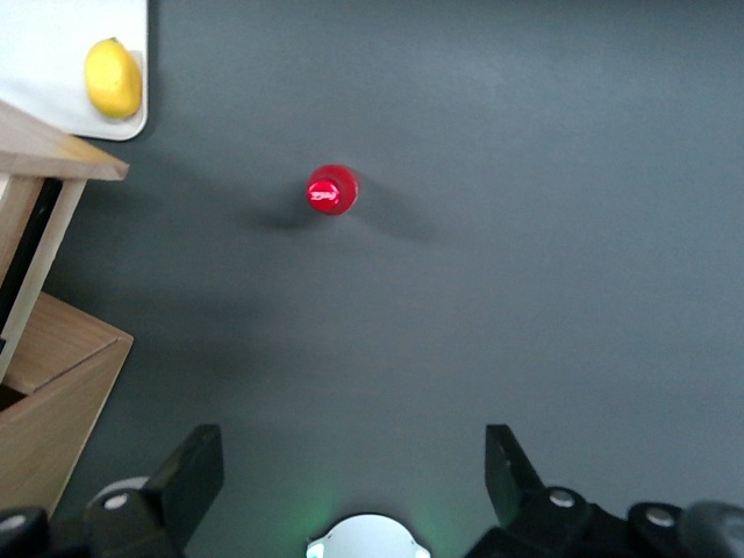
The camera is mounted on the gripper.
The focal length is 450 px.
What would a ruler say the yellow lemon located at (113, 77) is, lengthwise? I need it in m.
about 0.083 metres
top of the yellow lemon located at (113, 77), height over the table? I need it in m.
about 0.046 metres
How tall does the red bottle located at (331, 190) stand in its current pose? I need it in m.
about 0.189 metres
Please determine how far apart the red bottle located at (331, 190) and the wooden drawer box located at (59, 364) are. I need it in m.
about 0.370 metres
